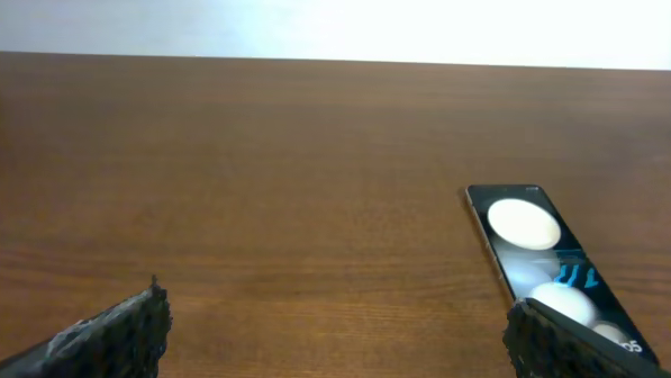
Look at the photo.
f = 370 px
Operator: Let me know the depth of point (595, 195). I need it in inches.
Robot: Around 13.0 in.
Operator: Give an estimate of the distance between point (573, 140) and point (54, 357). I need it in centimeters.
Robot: My estimate is 47.2 cm.
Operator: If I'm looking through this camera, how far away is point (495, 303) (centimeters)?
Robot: I'd say 24.4 cm.
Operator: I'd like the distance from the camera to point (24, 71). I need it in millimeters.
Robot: 532 mm from the camera.
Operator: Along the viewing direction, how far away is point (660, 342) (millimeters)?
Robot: 222 mm.
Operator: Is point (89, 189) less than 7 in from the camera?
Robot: No
